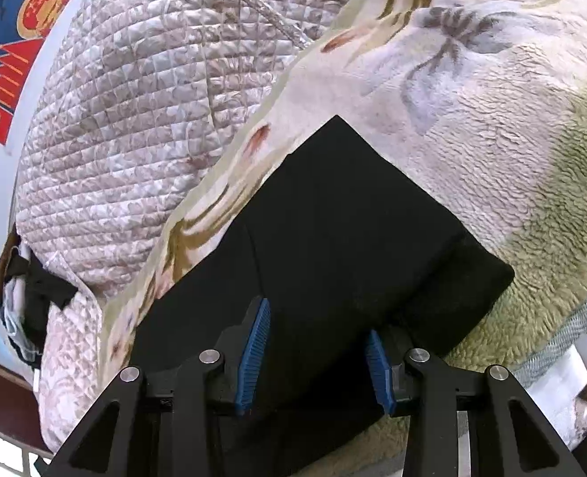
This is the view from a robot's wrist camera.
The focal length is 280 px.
Question: Looking at this photo, what's the depth of pixel (285,335)? (in cm)
Answer: 14.0 cm.

Question: Which one's further back, pixel (125,78) or pixel (320,84)?
Answer: Pixel (125,78).

Question: What's the depth of pixel (522,207) in this frame? (in cm)
Answer: 9.0 cm.

